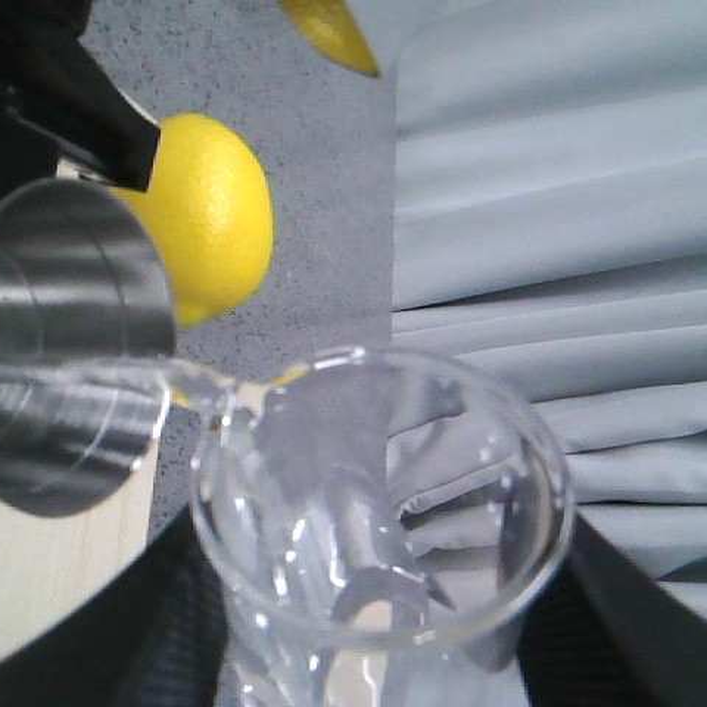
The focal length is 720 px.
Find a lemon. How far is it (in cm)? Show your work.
Location: (208, 214)
Edges: (163, 121), (244, 299)
Size in pixels = √((244 − 163)² + (299 − 121)²) = 196 px
Actual size ≈ 7.6 cm
Distance from the camera = focal length × actual size / size in pixels = 720 × 7.6 / 196 = 27.9 cm
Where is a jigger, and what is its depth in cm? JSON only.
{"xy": [55, 370], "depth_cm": 11.2}
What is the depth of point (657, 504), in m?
0.531
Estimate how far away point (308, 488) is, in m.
0.115
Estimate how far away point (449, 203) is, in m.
0.695
